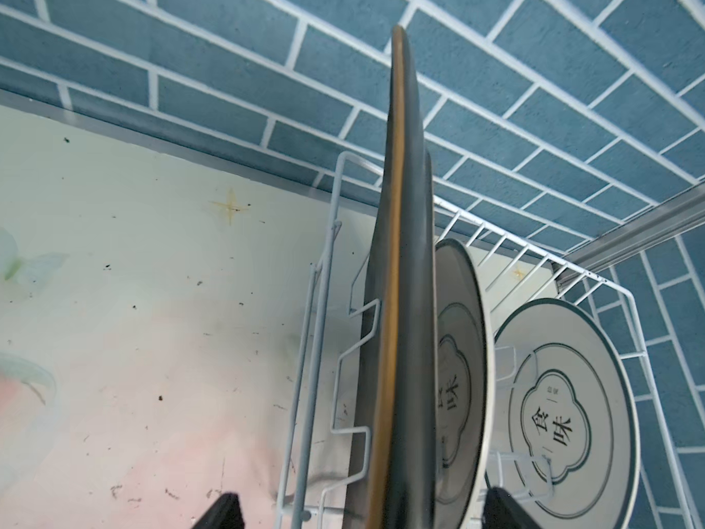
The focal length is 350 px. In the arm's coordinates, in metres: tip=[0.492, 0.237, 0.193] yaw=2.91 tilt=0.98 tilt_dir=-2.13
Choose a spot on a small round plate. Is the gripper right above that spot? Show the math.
Small round plate: at (567, 419)
Where the gripper would land: (239, 495)
Offset right in the image ≈ 0.199 m
Offset up in the image ≈ 0.045 m
Image right, in the arm's axes = (cos(yaw), sin(yaw)) = (cos(2.91), sin(2.91)) = (-0.973, 0.230)
Image up, in the arm's axes = (-sin(yaw), cos(yaw)) = (-0.230, -0.973)
Move = offset right * image right + offset up * image up = 0.199 * (-0.973, 0.230) + 0.045 * (-0.230, -0.973) = (-0.204, 0.002) m
Goal = tip + move = (0.492, 0.237) + (-0.204, 0.002) = (0.288, 0.239) m
Distance to move = sqrt((-0.204)^2 + 0.002^2) = 0.204 m
Lined up (within 0.02 m)? 0.204 >= 0.02, so no
